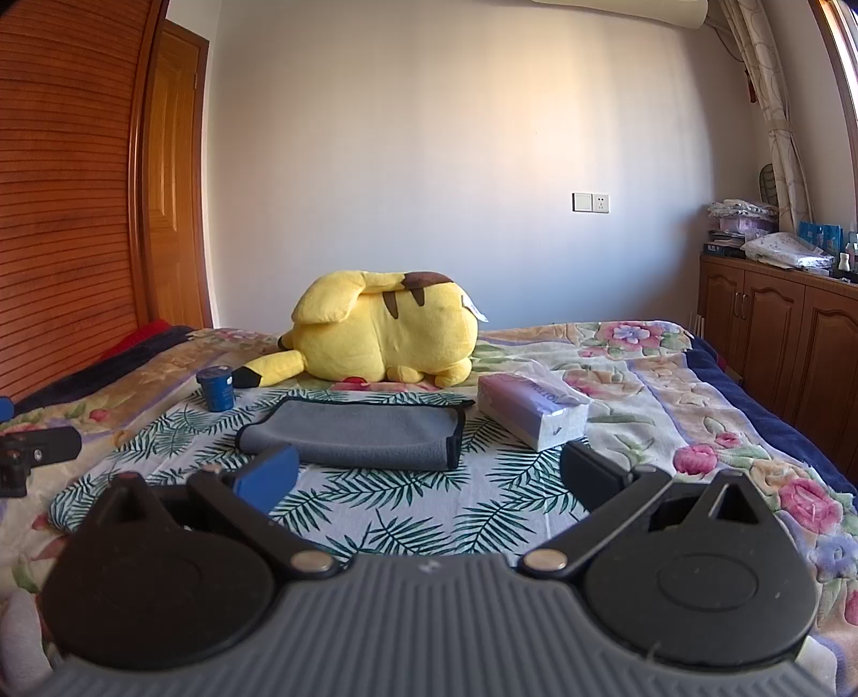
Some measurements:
Operator: Looking at the pink tissue pack, how wide is it, in cm?
Robot: about 9.8 cm
Operator: Length of the straight line joining the grey towel seen at (335, 434) and the pink tissue pack seen at (531, 402), in cm?
Robot: about 26.2 cm
Operator: Range to the grey towel seen at (335, 434), in cm?
Robot: about 51.7 cm
